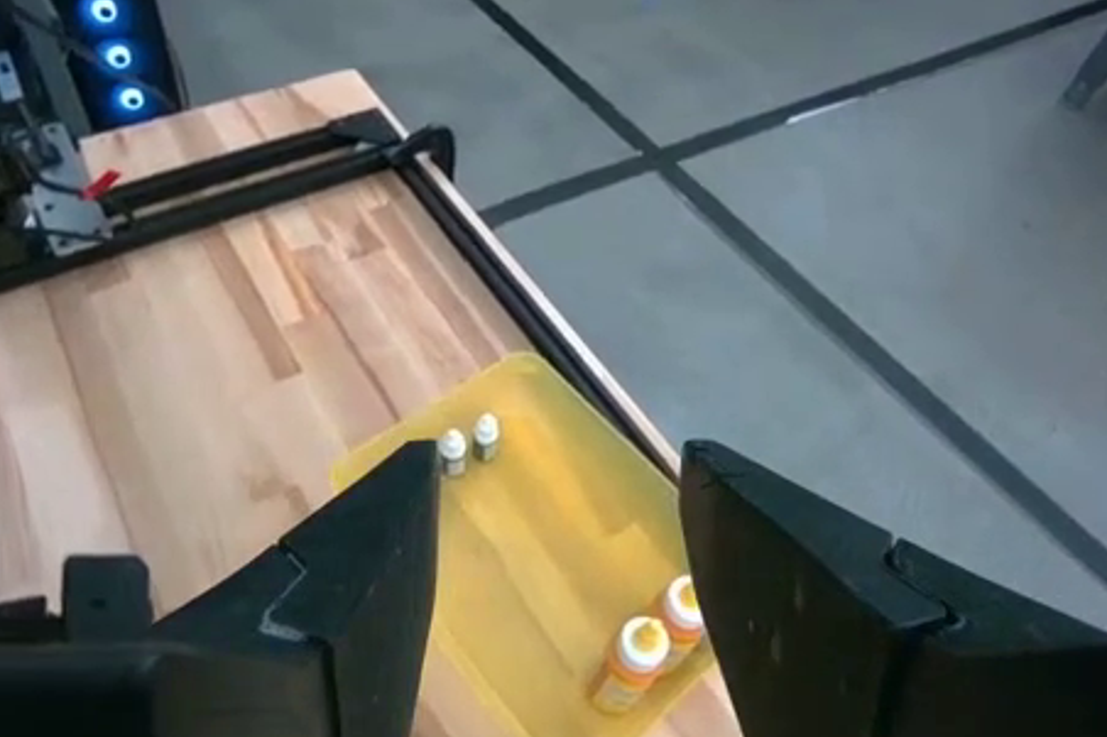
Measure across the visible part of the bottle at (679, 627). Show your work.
True span ≈ 4.7 cm
Opposite edges: (671, 580), (684, 657)
Apparent span = √((684 - 671)² + (657 - 580)²) = 78 px
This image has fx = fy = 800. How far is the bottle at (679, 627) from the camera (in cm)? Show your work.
Distance = focal length · true span / apparent span = 800 · 4.7 / 78 = 48.2 cm
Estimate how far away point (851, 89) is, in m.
2.619
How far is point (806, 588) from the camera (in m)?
0.078
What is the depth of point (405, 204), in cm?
80.3
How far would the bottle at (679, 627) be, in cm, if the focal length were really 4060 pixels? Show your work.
Distance = focal length · true span / apparent span = 4060 · 4.7 / 78 = 244.6 cm
